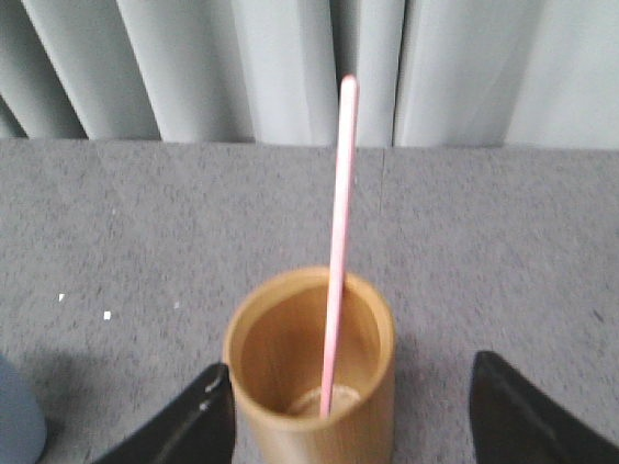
Q: How far does the pale pink chopstick located at <349, 87> sit from the gripper fingertips in meters? Roughly is fine. Number only.
A: 0.17
Q: The blue cup located at <23, 425>, left or right of the fingertips, and how much in meters? Roughly is fine. Number only. Use signs: + is right.
A: -0.20
Q: In the direction the gripper is pointing, how far off is the blue cup located at <23, 425> in meters? Roughly is fine. Number only.
A: 0.17
